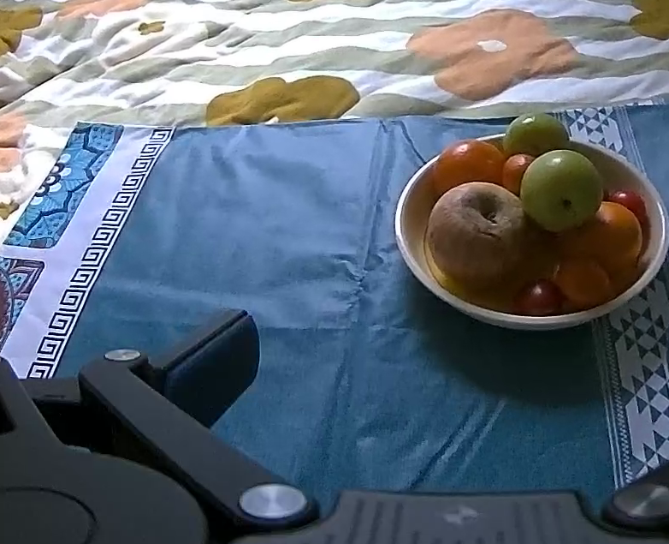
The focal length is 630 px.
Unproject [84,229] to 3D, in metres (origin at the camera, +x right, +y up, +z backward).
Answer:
(-0.235, 0.032, -0.563)

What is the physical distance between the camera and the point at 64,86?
1.18 m

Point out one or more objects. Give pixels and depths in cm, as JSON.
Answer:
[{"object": "brown wrinkled apple", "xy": [480, 230], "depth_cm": 39.6}, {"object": "flowered quilt", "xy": [364, 33], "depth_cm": 110.6}, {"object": "white bowl", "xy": [655, 239], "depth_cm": 40.8}, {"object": "blue cloth", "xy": [279, 239], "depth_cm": 51.5}]

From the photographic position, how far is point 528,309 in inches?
15.69

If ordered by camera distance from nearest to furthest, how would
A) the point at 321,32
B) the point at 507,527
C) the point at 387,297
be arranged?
1. the point at 507,527
2. the point at 387,297
3. the point at 321,32

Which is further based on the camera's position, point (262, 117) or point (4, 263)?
point (262, 117)

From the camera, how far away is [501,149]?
0.50 m

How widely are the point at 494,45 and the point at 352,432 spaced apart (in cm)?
83.2

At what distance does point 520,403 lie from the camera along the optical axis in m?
0.38

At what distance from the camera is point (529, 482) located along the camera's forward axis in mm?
344

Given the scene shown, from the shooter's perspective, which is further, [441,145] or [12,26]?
[12,26]

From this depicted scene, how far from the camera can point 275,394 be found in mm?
417

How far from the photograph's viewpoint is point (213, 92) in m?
1.07

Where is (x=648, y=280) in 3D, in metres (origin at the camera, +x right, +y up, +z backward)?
(0.201, -0.010, -0.380)

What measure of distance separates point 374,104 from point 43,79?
741 mm

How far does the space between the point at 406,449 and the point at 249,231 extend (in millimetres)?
236

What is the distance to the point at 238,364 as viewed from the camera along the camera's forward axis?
4.87 inches

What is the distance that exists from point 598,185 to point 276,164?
0.30 metres
